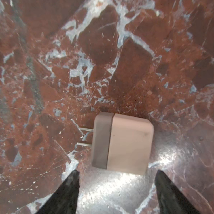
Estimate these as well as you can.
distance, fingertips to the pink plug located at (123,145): 23mm
